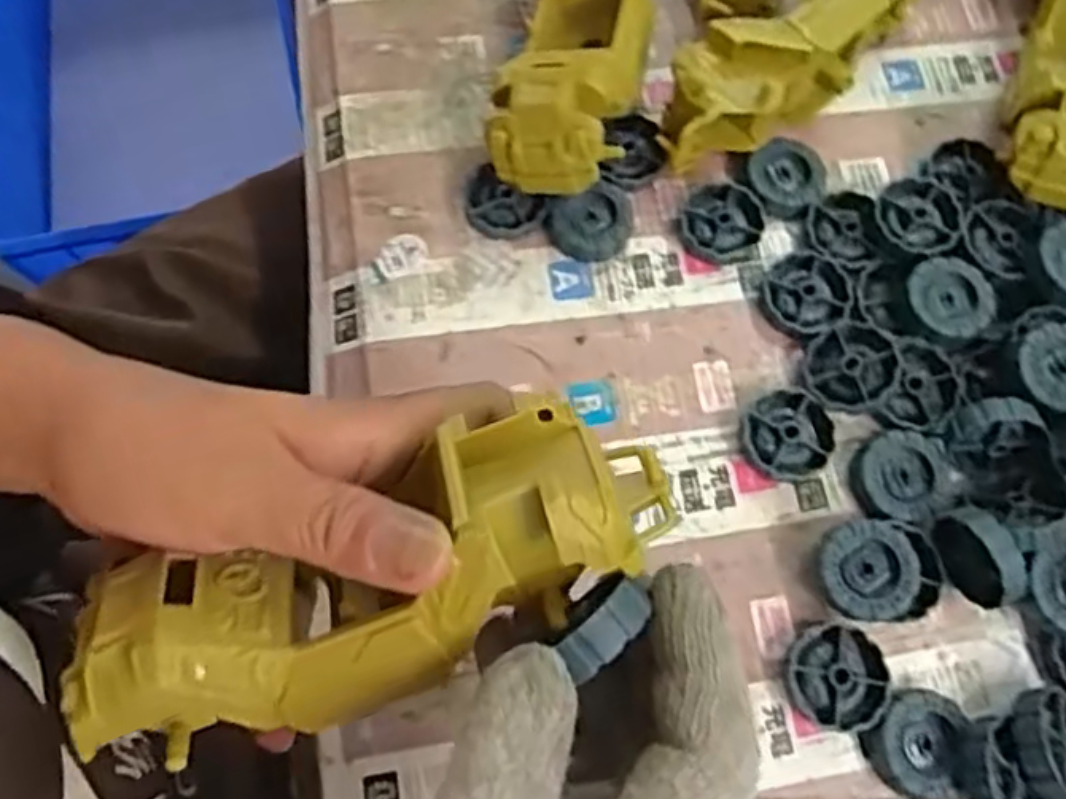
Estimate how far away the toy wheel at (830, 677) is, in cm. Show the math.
Opposite edges: (836, 622), (836, 730)
Actual span ≈ 4.2 cm
Span in the image = 730 − 622 = 108 px
Focal length ≈ 930 px
Distance from the camera = focal length × actual span ÷ span in the image = 930 × 4.2 ÷ 108 = 36.2 cm
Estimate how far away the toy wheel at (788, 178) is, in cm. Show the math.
Opposite edges: (750, 152), (804, 215)
Actual span ≈ 4.0 cm
Span in the image = √((804 − 750)² + (215 − 152)²) = 83 px
Distance from the camera = focal length × actual span ÷ span in the image = 930 × 4.0 ÷ 83 = 44.8 cm
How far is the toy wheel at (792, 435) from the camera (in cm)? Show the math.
Opposite edges: (736, 435), (835, 435)
Actual span ≈ 4.2 cm
Span in the image = 835 − 736 = 99 px
Distance from the camera = focal length × actual span ÷ span in the image = 930 × 4.2 ÷ 99 = 39.5 cm
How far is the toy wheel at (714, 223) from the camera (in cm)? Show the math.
Opposite edges: (674, 223), (766, 223)
Actual span ≈ 4.3 cm
Span in the image = 766 − 674 = 92 px
Distance from the camera = focal length × actual span ÷ span in the image = 930 × 4.3 ÷ 92 = 43.5 cm
